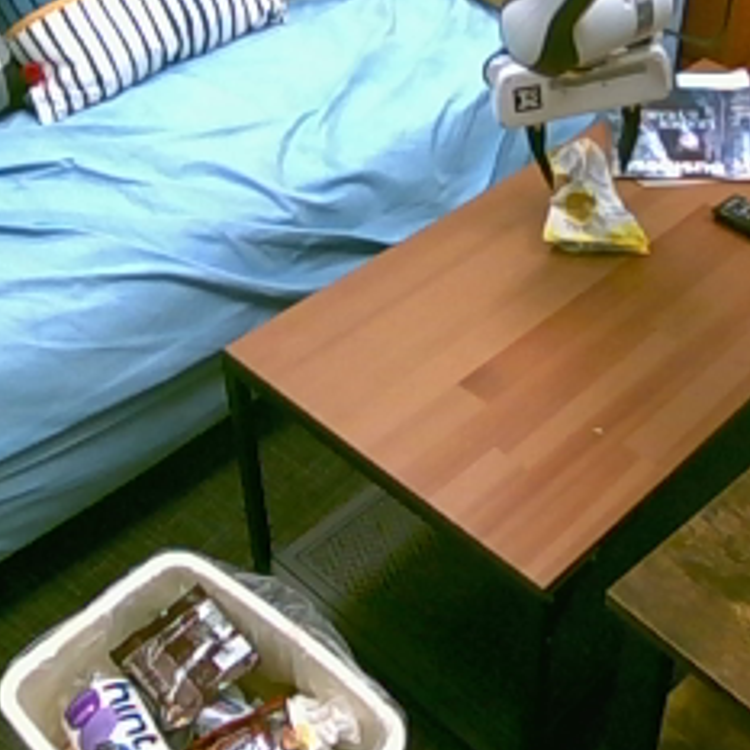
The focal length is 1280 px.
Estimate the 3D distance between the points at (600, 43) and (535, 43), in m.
0.062
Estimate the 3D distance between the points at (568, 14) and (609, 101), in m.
0.272
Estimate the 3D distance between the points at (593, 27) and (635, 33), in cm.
6.1
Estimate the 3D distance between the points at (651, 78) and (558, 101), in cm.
10.5
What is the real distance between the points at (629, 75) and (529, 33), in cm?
23.2
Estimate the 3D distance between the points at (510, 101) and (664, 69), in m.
0.171
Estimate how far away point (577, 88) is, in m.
1.381
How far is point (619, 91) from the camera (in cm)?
139.3
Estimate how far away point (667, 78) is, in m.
1.392
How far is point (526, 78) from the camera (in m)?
1.362
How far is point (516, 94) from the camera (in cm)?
137.2
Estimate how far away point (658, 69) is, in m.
1.384
